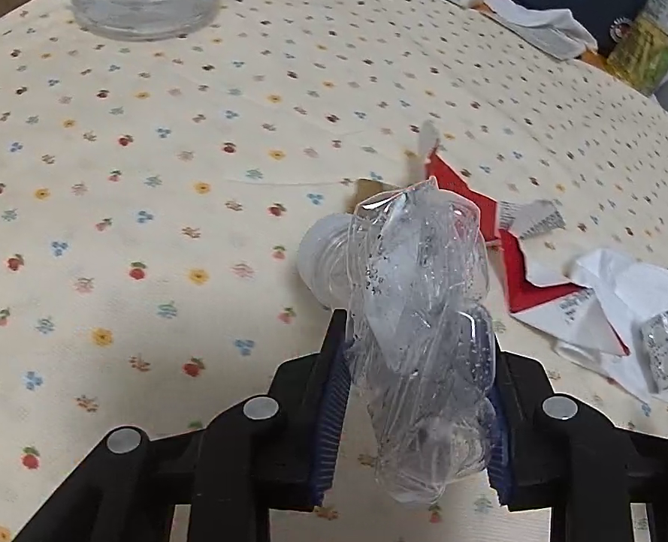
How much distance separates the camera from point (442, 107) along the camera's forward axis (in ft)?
1.029

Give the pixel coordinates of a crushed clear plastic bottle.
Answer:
(415, 319)

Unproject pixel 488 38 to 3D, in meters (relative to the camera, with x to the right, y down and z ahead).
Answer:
(0.162, -0.250, 0.433)

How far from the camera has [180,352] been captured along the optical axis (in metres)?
0.165

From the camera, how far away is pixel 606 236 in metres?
0.278

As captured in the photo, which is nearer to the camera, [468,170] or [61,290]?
[61,290]

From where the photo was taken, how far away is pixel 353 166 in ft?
0.819

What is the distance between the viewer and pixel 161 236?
0.192 meters

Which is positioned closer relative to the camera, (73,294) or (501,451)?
(501,451)

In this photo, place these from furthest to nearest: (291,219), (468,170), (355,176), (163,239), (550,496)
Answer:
(468,170), (355,176), (291,219), (163,239), (550,496)

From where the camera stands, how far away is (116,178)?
0.201 metres

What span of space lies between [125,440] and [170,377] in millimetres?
87

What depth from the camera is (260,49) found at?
0.294m

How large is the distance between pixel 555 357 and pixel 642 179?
0.261 metres

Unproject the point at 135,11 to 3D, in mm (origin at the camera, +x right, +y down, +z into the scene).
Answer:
(-141, -165, 254)

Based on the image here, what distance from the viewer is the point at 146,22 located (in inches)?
10.31

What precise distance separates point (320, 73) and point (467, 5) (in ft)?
0.969

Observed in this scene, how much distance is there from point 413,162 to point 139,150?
0.156 meters
